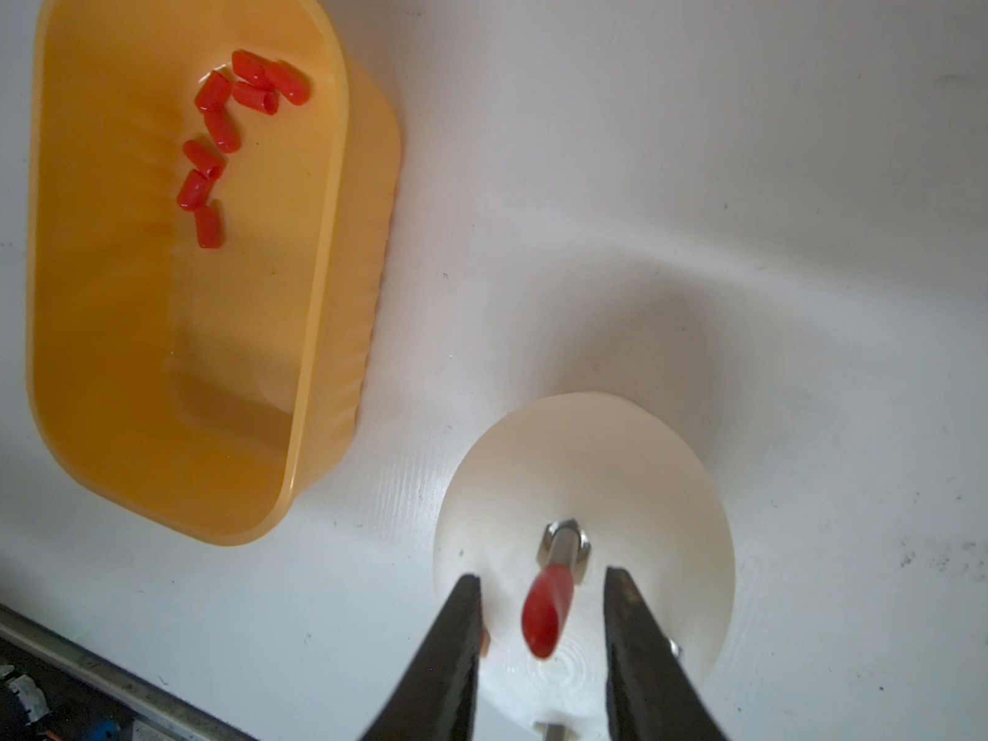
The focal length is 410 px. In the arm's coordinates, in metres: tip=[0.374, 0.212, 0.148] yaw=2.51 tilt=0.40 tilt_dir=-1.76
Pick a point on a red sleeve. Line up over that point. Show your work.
Red sleeve: at (543, 609)
Going straight down, the gripper lands at: (538, 599)
Gap right in the image ≈ 0.002 m
Gap up in the image ≈ 0.001 m
Image right, in the arm's axes = (cos(yaw), sin(yaw)) = (cos(2.51), sin(2.51)) = (-0.807, 0.590)
Image up, in the arm's axes = (-sin(yaw), cos(yaw)) = (-0.590, -0.807)
Move = gap right · image right + gap up · image up = 0.002 · (-0.807, 0.590) + 0.001 · (-0.590, -0.807) = (-0.002, 0.000) m
New position = tip + move = (0.374, 0.212) + (-0.002, 0.000) = (0.372, 0.212) m
Length of the move = √((-0.002)² + 0.000²) = 0.002 m
Lined up before moving (within 0.02 m)? 0.002 < 0.02, so yes
